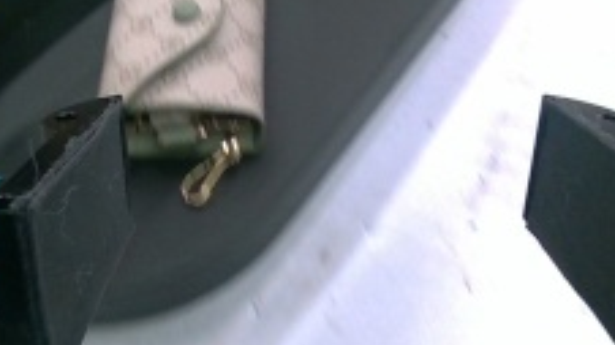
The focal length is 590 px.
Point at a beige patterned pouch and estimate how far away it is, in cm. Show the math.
Location: (186, 25)
Edges: (106, 47), (262, 74)
Size in pixels = √((262 − 106)² + (74 − 47)²) = 158 px
Real size ≈ 5.9 cm
Distance = focal length × real size ÷ size in pixels = 590 × 5.9 ÷ 158 = 22.0 cm
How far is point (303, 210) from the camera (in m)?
0.21
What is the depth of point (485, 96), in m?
0.24
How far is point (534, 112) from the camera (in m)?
0.24
